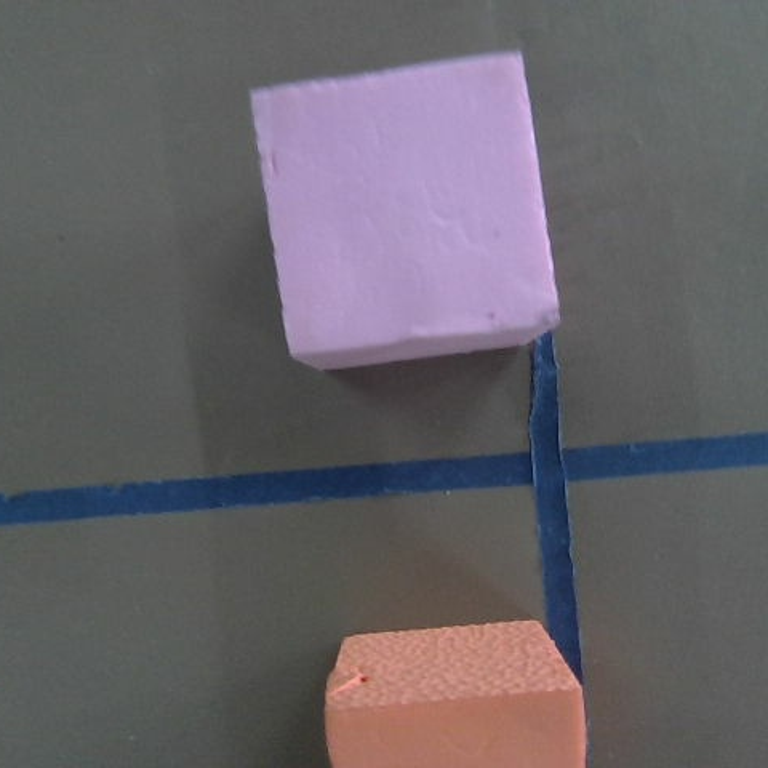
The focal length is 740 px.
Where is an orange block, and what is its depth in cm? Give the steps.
Pixel: (487, 695)
Opposite edges: (327, 694), (581, 694)
Span in pixels = 581 − 327 = 254 px
Actual span ≈ 5.7 cm
Depth = focal length × actual span / span in pixels = 740 × 5.7 / 254 = 16.6 cm
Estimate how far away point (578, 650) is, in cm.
22.0
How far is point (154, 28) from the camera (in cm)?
22.8
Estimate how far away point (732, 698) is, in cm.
21.9
